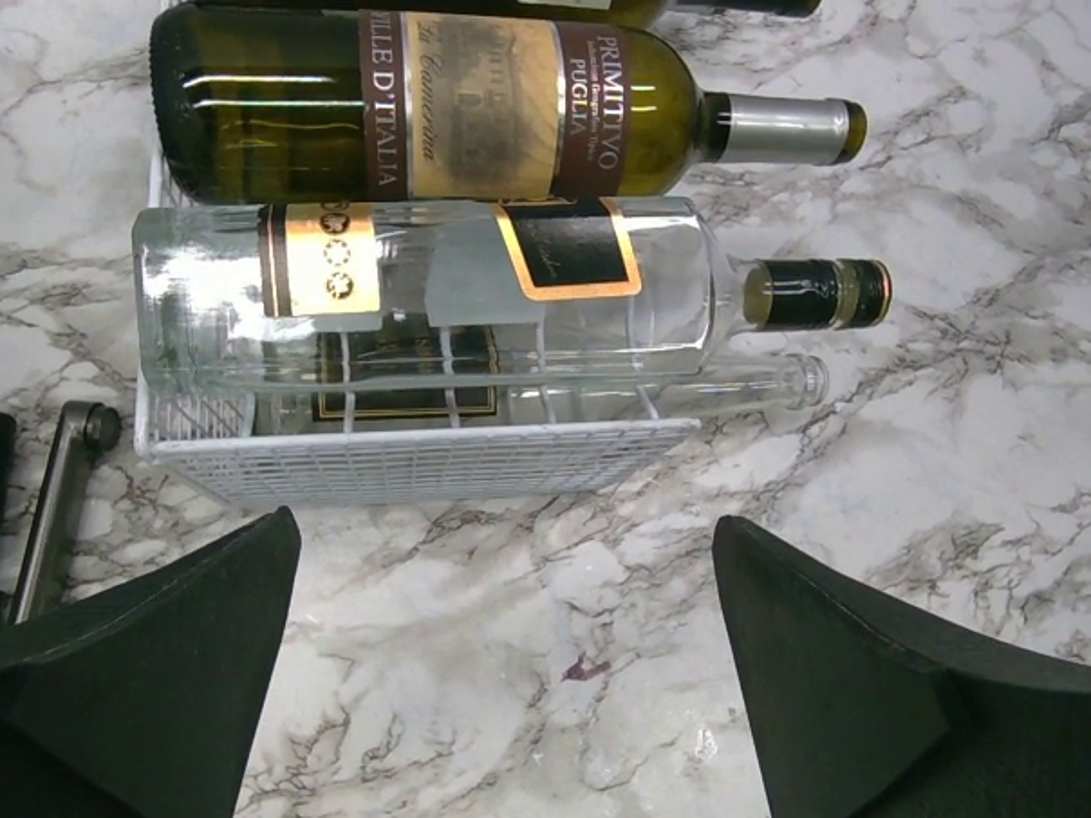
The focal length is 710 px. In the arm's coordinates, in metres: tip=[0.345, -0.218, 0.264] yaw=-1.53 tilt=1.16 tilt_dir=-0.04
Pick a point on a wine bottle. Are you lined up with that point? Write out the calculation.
Wine bottle: at (304, 107)
Going straight down, the gripper lands at: (444, 601)
Offset right in the image ~ -0.065 m
Offset up in the image ~ 0.160 m
Image right, in the arm's axes = (cos(yaw), sin(yaw)) = (cos(-1.53), sin(-1.53)) = (0.041, -0.999)
Image up, in the arm's axes = (-sin(yaw), cos(yaw)) = (0.999, 0.041)
Move = offset right * image right + offset up * image up = -0.065 * (0.041, -0.999) + 0.160 * (0.999, 0.041) = (0.157, 0.071) m
Goal = tip + move = (0.345, -0.218) + (0.157, 0.071) = (0.502, -0.147) m
Distance to move = sqrt(0.157**2 + 0.071**2) = 0.172 m
Lined up (within 0.02 m)? 0.172 >= 0.02, so no
